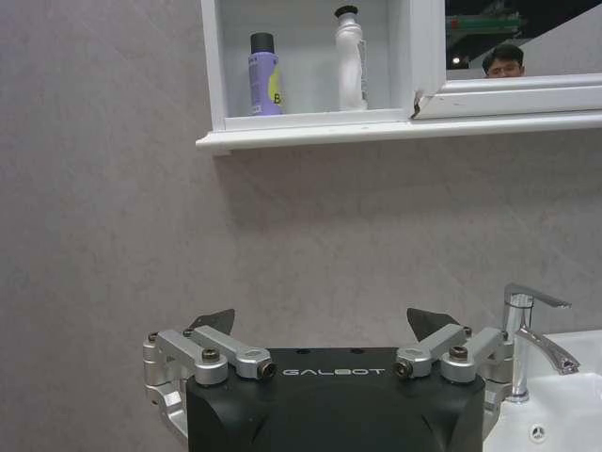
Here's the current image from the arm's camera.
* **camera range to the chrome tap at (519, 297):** 56.6 centimetres.
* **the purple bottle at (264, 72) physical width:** 4.3 centimetres.
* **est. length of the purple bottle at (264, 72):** 11.5 centimetres.
